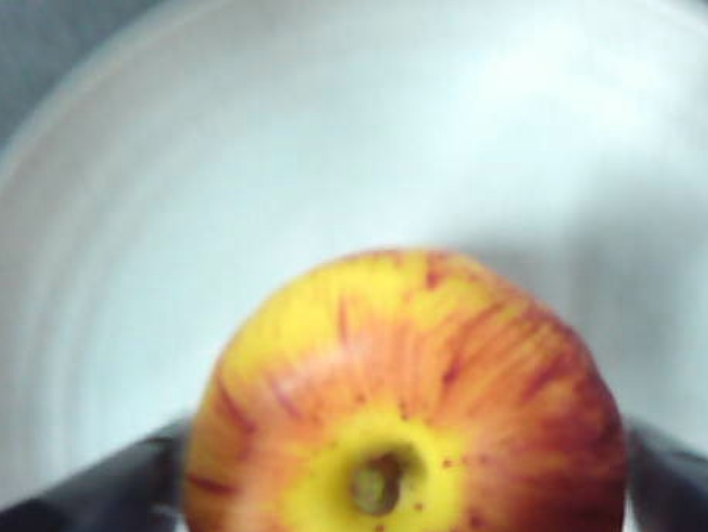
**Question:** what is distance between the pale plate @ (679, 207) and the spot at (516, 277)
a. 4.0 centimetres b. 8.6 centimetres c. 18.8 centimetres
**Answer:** a

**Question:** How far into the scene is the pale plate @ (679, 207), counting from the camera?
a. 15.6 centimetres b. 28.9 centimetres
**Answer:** a

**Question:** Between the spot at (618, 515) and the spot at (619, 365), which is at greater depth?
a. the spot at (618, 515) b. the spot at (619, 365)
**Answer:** b

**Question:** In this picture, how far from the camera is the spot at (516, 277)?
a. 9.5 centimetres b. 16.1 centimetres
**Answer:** b

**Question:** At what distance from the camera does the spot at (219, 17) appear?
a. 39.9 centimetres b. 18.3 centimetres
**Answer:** b

